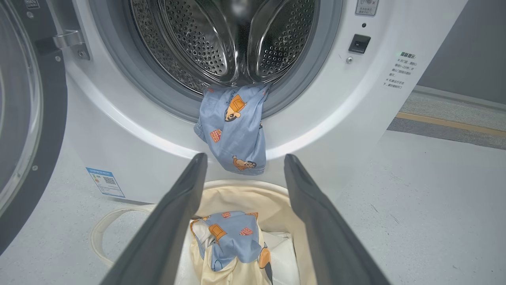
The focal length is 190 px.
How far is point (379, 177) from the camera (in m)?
0.746
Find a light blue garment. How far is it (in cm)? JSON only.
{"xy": [227, 128], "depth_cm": 32.1}
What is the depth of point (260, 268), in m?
0.352
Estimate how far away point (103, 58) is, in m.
0.289
